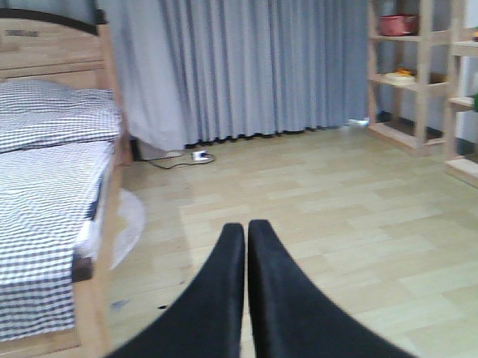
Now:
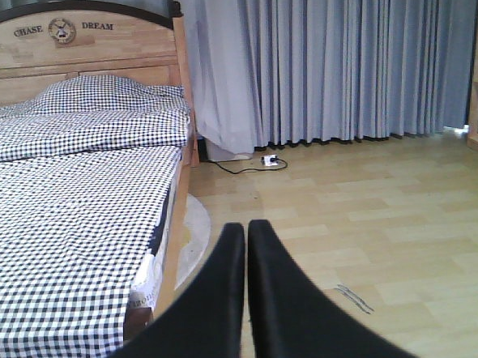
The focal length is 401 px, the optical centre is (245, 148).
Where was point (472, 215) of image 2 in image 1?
[366, 187]
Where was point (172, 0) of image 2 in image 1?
[97, 8]
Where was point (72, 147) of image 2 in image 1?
[5, 146]
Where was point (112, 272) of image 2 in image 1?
[56, 234]
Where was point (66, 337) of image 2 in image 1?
[20, 283]
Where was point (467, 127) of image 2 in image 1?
[367, 119]
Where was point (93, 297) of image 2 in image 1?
[41, 253]
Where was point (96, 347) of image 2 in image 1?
[48, 289]
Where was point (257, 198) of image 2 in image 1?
[187, 188]
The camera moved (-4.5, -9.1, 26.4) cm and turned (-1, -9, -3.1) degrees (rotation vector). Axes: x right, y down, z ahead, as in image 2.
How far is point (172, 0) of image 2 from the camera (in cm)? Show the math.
In image 1: (97, 8)
Lens distortion: small
Without the rotation = (97, 8) rotated by (1, 9, 3.1) degrees = (172, 0)
Disparity in x = 172 - 172 = 0 px, too small to triangulate
Depth ≈ 267.5 cm
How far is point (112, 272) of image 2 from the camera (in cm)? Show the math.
In image 1: (56, 234)
Lens distortion: small
Without the rotation = (56, 234) rotated by (1, 9, 3.1) degrees = (125, 214)
Disparity in y = 214 - 272 = -58 px
Pixels from centre = 214 - 148 = 66 px
Depth = (focal length × move down - pixels from centre × move ahead) / disparity = (401 × (-9.1) - 66 × 26.4) / (-58) = (-3649.1 - 1742.4) / (-58) = -5391.5 / (-58) = 93.0 cm
